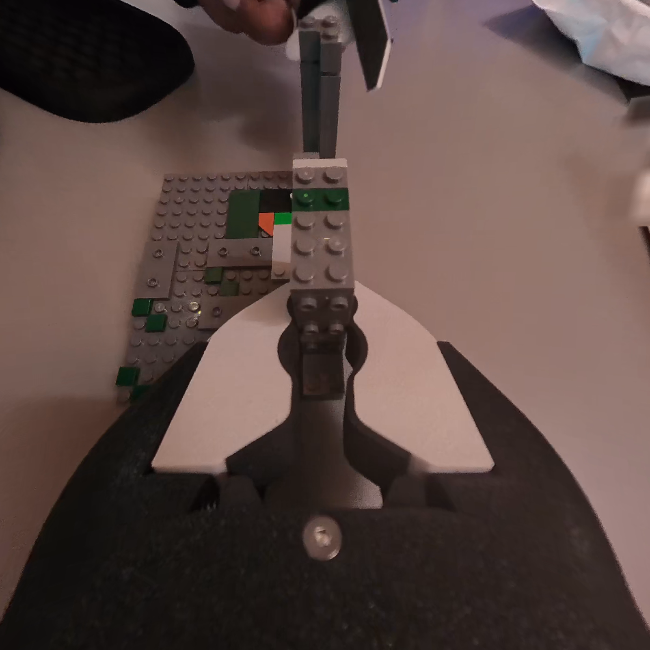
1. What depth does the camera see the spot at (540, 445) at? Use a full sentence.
Relative to the camera, the spot at (540, 445) sits at a depth of 6.9 cm.
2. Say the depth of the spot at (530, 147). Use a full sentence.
Relative to the camera, the spot at (530, 147) sits at a depth of 27.0 cm.
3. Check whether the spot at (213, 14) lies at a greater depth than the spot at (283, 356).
Yes.
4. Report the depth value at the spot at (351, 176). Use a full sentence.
The image puts the spot at (351, 176) at a depth of 23.6 cm.
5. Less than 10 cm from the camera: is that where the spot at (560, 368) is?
No.
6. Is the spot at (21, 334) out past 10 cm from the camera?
Yes.
